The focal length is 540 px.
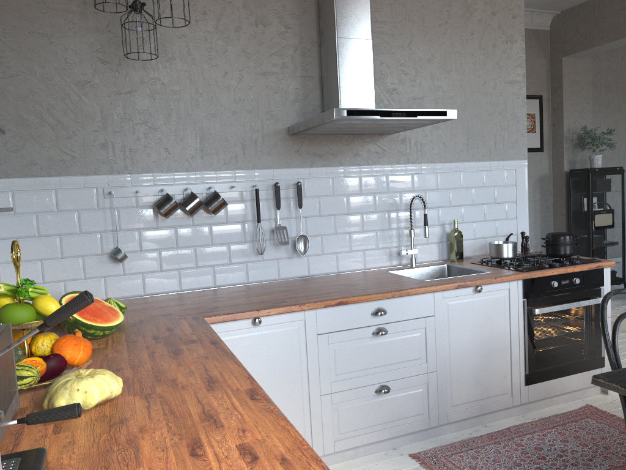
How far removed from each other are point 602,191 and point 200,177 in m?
4.90

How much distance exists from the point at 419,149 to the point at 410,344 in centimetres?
141

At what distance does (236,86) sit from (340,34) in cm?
67

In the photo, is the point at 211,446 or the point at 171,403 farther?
the point at 171,403

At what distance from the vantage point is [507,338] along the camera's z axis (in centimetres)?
306

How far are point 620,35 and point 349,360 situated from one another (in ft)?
16.2

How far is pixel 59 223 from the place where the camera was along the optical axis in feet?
9.08

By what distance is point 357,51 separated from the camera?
3140mm

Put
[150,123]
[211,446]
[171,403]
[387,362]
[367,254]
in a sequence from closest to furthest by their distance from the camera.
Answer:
[211,446], [171,403], [387,362], [150,123], [367,254]

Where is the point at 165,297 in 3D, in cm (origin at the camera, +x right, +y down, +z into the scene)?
(-91, 33, 287)

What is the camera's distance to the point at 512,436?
2923mm

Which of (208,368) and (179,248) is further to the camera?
(179,248)

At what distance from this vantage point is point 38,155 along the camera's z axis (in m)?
2.75

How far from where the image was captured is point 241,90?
3136 mm

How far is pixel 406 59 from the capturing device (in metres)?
3.55

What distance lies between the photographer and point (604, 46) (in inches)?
232

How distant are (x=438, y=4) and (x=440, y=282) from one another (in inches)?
76.2

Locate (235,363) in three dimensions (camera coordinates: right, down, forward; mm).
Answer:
(-314, 400, 1689)

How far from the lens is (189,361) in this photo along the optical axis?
1.73 m

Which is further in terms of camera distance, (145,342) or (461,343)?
(461,343)

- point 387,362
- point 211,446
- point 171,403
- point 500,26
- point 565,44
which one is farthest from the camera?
point 565,44

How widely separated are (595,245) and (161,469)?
6.06m

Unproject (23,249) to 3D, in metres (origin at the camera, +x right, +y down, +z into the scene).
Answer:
(-1.57, 0.07, 2.71)
